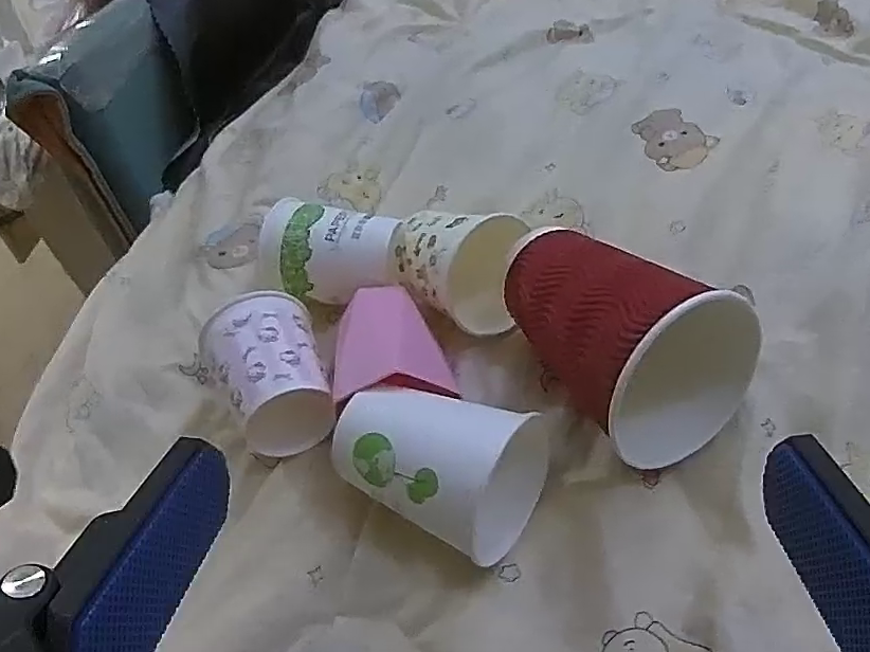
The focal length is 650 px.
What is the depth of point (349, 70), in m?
0.61
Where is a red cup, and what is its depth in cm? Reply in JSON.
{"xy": [629, 348], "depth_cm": 25.0}
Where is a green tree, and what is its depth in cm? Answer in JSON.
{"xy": [443, 475], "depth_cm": 24.6}
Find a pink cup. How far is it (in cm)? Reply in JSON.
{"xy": [391, 343], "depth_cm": 31.6}
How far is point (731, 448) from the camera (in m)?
0.28
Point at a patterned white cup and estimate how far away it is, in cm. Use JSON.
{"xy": [269, 364], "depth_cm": 31.7}
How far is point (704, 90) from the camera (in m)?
0.50
